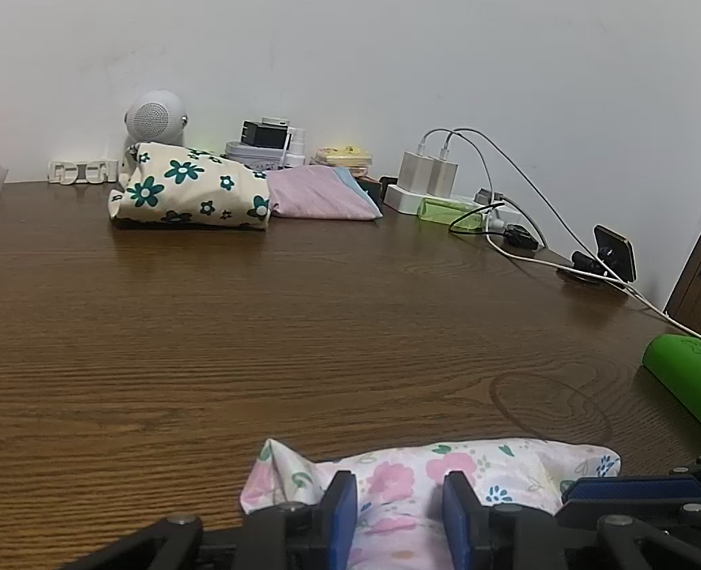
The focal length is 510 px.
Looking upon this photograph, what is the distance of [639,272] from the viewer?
1119mm

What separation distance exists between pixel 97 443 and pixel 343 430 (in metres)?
0.11

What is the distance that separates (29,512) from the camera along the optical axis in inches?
5.50

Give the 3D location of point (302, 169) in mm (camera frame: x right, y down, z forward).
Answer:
(-63, -150, 646)

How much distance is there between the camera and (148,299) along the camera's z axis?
0.32 m

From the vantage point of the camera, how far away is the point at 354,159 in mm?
740

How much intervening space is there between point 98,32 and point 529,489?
0.74 metres

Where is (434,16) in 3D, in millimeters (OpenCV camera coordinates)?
(124, -445, 741)

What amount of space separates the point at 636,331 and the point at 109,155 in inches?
27.81

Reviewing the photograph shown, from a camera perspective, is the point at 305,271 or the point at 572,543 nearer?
the point at 572,543

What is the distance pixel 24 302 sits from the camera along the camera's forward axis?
0.28 m

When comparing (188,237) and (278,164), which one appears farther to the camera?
(278,164)

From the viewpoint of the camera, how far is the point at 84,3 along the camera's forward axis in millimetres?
564

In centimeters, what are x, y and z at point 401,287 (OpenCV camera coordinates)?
(4.2, 0.2, 41.9)

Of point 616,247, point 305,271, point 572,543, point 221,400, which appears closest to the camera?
point 572,543

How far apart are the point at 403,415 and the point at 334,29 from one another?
25.60 inches

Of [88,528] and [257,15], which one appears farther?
[257,15]

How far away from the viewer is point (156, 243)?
1.382 feet

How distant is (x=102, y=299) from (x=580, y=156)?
36.43 inches

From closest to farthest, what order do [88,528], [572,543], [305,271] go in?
[572,543], [88,528], [305,271]

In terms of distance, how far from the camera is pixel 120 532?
0.14 m

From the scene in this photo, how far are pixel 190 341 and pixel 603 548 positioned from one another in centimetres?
24.1

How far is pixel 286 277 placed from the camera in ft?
1.29
